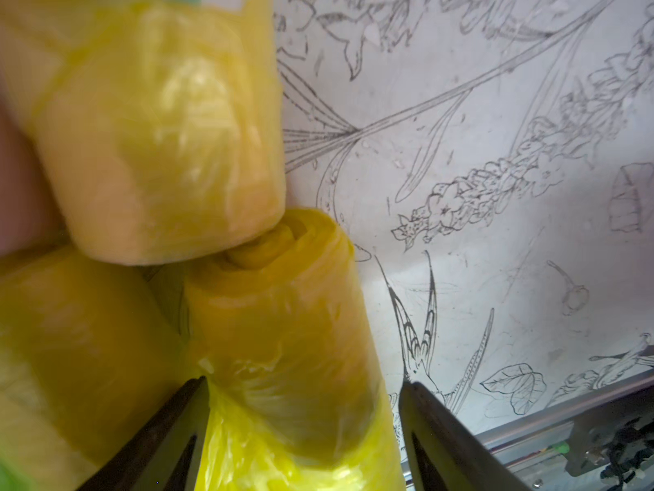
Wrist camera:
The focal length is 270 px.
Operator: What margin of depth does pixel (554, 125) have over pixel (284, 284)?
Robot: Roughly 6.0 centimetres farther from the camera.
Operator: What's the distance from my viewpoint to pixel (80, 74)?
Robot: About 4.3 centimetres.
Operator: As seen in the photo, which lies farther from the camera: pixel (307, 19) or pixel (508, 359)?
Robot: Pixel (508, 359) is deeper.
Operator: Find the depth of pixel (286, 31).
Robot: It's about 8.3 centimetres away.
Operator: What's the z-distance of pixel (310, 311) from the camera?
Robot: It's about 6.9 centimetres away.
Operator: Distance, pixel (286, 31) to pixel (284, 284)?
Robot: Straight line: 7.3 centimetres.
Operator: I'm wondering how far pixel (80, 74) is from pixel (554, 125).
Robot: That's roughly 16.3 centimetres.
